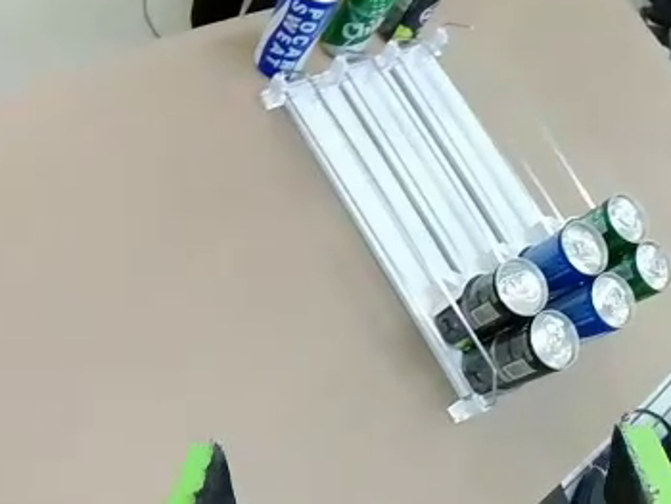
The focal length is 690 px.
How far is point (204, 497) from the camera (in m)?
0.122
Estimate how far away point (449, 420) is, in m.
0.646
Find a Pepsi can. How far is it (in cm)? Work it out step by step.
Pixel: (602, 305)
Endpoints: (585, 286), (613, 332)
Apparent size = √((613 − 585)² + (332 − 286)²) = 54 px
Physical size ≈ 4.8 cm
Distance = focal length × physical size ÷ apparent size = 690 × 4.8 ÷ 54 = 61.3 cm
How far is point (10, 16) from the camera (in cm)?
153.6
